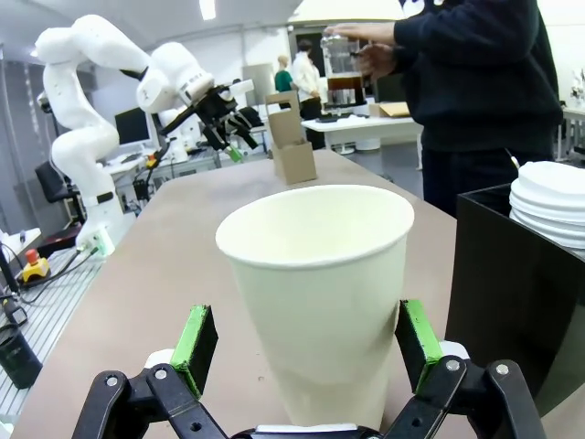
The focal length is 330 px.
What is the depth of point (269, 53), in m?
6.05
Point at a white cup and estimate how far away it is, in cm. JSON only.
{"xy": [320, 275], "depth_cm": 10.9}
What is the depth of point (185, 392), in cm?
8.3
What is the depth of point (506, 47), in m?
0.39
